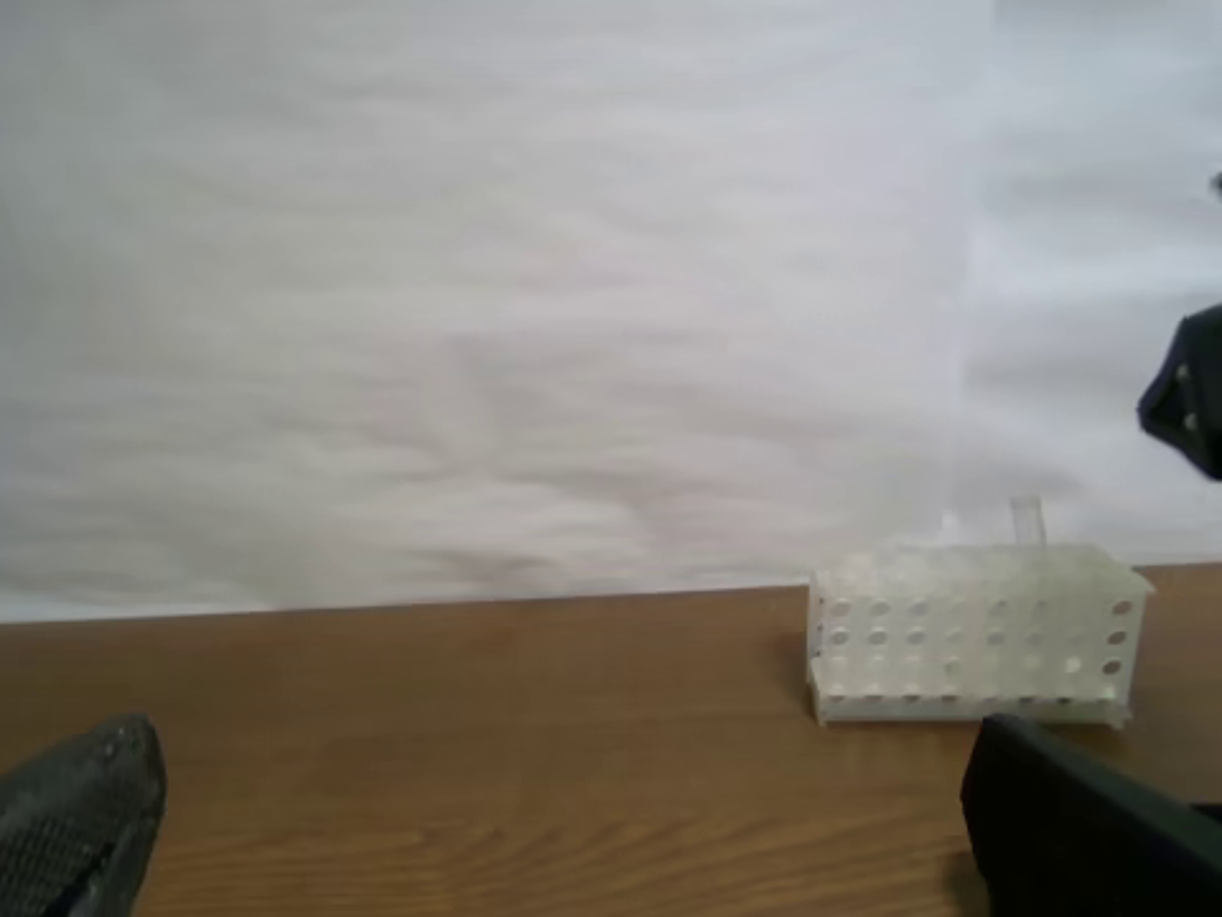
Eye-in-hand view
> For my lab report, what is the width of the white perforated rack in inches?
4.0 inches wide.
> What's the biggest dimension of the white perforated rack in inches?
I'd put the white perforated rack at 7.4 inches.
